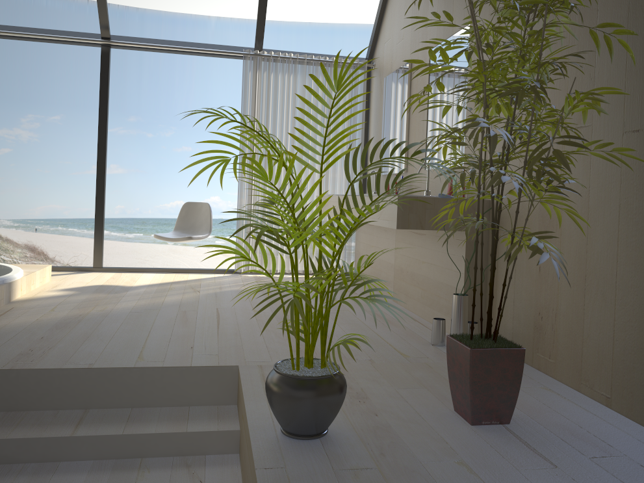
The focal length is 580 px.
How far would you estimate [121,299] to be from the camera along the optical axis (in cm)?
398

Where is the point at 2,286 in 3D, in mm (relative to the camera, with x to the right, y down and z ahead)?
(-1970, 274, 3578)

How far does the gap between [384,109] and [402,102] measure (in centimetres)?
50

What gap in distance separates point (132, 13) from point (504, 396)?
15214 millimetres

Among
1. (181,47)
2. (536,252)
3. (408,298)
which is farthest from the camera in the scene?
(181,47)

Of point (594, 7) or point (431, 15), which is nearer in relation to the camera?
point (594, 7)

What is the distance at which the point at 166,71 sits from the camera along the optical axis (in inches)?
589

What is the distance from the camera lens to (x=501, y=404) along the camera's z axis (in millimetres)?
1973

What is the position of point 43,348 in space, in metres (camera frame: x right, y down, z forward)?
(-1.28, 0.49, 2.69)

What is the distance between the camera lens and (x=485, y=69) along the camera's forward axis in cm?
182

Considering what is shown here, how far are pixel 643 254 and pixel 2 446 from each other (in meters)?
2.39

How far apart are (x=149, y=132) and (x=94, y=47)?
2.47m

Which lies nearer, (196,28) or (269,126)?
(269,126)

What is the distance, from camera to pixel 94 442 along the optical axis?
2193 mm

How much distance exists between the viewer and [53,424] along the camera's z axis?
7.45 ft

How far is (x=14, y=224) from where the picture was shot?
13833mm

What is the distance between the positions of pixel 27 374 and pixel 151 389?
49 cm

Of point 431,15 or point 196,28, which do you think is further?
point 196,28

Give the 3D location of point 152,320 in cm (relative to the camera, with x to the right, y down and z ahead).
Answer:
(-98, 45, 338)

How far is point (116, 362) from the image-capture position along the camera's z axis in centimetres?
253

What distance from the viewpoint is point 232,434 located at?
229 cm

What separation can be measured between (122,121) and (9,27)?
33.3 feet

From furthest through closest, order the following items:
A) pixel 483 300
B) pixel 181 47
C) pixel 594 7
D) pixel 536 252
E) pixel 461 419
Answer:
pixel 181 47 → pixel 483 300 → pixel 594 7 → pixel 461 419 → pixel 536 252
